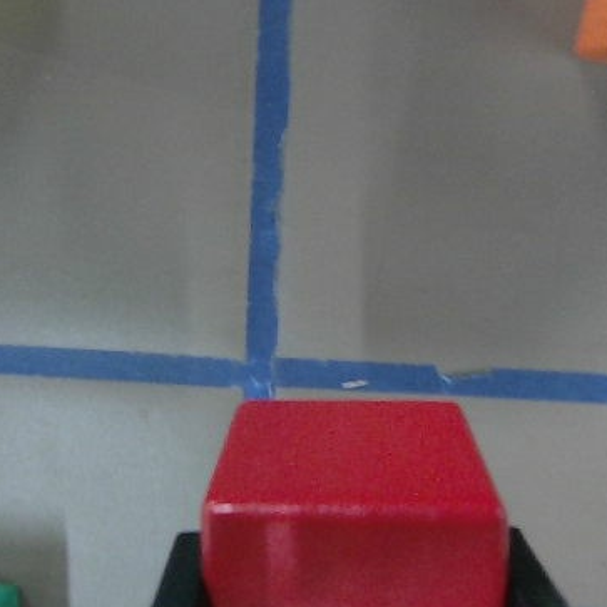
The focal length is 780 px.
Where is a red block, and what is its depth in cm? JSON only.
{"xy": [357, 524], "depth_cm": 12.4}
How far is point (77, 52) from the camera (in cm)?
22.1
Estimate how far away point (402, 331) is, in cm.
23.8
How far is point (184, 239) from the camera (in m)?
0.234
